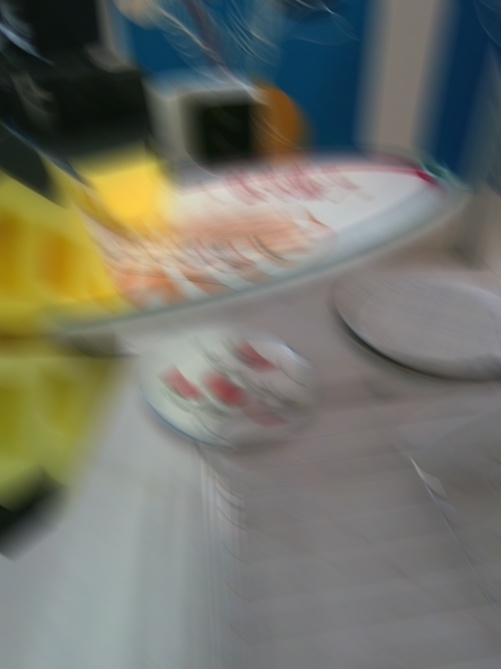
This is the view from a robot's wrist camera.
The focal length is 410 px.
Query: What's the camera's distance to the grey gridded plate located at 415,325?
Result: Roughly 60.0 centimeters.
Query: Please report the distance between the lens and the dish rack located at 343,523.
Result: Roughly 38.5 centimeters.
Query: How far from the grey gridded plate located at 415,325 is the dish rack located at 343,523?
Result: Roughly 32.5 centimeters.
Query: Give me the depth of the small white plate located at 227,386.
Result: Roughly 54.3 centimeters.
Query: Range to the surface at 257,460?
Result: Roughly 44.8 centimeters.
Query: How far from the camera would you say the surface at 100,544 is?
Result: Roughly 37.8 centimeters.
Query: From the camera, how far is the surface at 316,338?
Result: Roughly 62.4 centimeters.
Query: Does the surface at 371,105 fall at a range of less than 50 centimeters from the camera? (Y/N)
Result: N.
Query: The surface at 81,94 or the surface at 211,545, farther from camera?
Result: The surface at 211,545.
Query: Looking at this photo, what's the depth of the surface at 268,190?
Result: Roughly 18.9 centimeters.
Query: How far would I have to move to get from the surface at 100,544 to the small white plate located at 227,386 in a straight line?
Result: Roughly 23.3 centimeters.
